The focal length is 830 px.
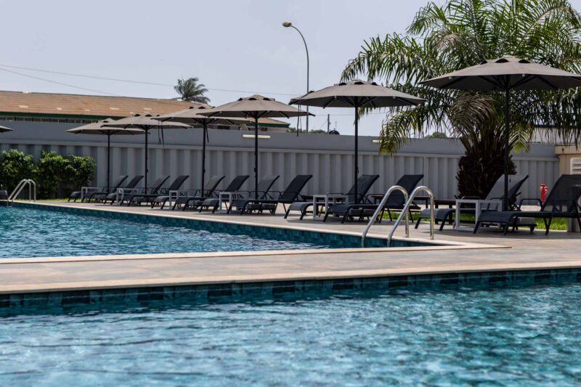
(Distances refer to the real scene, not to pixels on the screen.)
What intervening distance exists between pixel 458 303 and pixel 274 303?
4.34ft

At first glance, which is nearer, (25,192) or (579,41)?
(579,41)

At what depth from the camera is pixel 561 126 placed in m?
15.4

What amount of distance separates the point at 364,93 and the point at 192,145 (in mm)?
12182

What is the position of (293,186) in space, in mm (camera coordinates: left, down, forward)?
(-51, -131, 16656)

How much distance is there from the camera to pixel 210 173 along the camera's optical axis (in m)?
24.9

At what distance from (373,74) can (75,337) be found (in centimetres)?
1274

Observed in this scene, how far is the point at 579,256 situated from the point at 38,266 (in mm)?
4959

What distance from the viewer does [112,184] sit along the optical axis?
24.1m

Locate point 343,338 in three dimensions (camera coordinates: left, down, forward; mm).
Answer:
(-296, 817, 4676)

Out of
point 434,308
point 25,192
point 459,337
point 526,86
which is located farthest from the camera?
point 25,192

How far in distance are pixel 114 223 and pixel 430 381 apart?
1188 centimetres

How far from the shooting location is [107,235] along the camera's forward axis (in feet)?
39.1

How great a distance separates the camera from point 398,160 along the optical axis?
89.2 feet

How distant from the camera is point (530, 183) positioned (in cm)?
2830

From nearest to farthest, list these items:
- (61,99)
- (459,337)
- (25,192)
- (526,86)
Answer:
(459,337) → (526,86) → (25,192) → (61,99)

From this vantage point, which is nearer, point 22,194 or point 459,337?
point 459,337

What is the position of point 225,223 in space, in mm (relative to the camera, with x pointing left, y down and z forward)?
(1015, 476, 12977)

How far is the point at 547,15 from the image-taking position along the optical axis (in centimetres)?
1587

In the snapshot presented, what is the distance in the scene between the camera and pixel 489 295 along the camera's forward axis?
6.27 metres

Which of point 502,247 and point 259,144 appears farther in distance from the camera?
point 259,144

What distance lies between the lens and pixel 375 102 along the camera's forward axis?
14609 millimetres

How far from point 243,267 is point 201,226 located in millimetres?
7182
